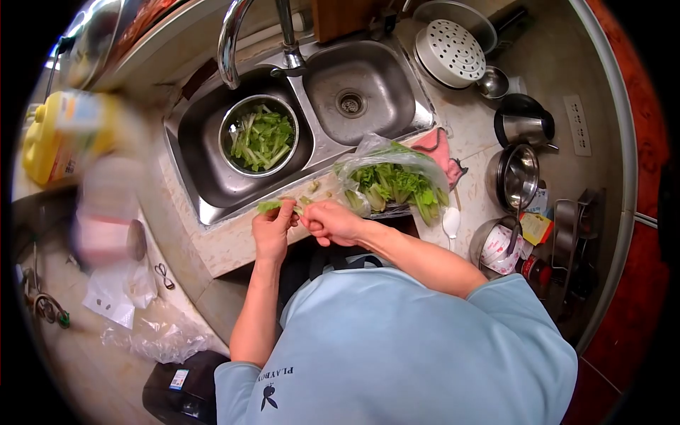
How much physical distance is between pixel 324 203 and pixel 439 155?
35.1 centimetres

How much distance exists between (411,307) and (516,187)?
1.919ft

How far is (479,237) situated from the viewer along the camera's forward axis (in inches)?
22.61

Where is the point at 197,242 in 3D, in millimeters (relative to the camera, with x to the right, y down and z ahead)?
(-428, 89, 527)

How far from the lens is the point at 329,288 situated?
0.336 metres

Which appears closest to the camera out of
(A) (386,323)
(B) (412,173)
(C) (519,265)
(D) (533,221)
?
(A) (386,323)

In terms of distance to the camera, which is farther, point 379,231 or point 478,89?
point 478,89

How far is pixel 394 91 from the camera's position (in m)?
0.660

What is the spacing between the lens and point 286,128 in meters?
0.610

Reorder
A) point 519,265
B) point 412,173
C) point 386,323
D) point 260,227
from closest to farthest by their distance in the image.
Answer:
point 386,323 < point 260,227 < point 412,173 < point 519,265

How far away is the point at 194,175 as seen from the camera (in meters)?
0.649

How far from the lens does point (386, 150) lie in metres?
0.458

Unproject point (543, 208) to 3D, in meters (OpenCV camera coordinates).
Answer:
(0.671, -0.013, 0.506)

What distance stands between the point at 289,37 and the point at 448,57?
1.202ft

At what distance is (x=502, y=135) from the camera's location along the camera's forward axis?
0.530 m

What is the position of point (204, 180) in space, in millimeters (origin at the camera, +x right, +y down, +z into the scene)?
(-506, -115, 663)

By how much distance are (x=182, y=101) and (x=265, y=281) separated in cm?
58.1

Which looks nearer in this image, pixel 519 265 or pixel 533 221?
pixel 533 221

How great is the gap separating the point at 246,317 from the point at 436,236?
536 millimetres

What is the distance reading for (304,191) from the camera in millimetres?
512

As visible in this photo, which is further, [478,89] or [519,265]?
[519,265]

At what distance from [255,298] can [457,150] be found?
63.5 centimetres

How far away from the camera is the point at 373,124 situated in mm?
669
